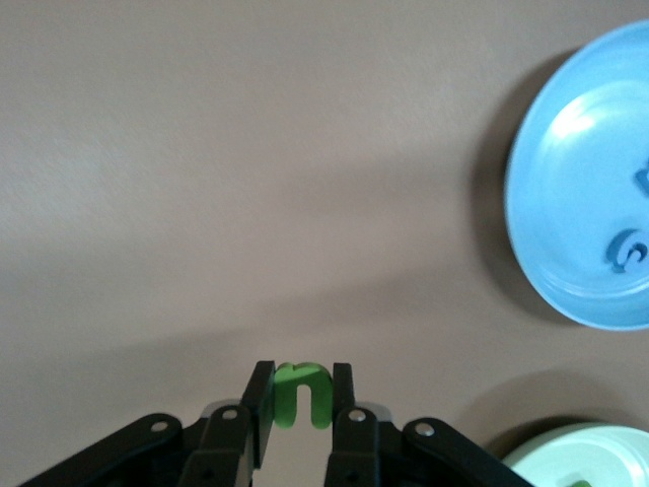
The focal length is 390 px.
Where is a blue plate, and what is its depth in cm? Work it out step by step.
Location: (578, 171)
Endpoints: (577, 53), (577, 320)
Size in pixels = 320 − 53 = 267 px
Real size ≈ 17.1 cm
Distance from the camera = focal length × real size ÷ size in pixels = 390 × 17.1 ÷ 267 = 25.0 cm
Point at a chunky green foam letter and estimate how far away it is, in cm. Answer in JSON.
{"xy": [291, 375], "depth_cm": 14.7}
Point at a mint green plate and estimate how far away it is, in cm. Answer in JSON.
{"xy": [589, 454], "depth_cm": 31.4}
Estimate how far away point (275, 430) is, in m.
0.275
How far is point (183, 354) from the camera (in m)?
0.258
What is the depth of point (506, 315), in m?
0.287
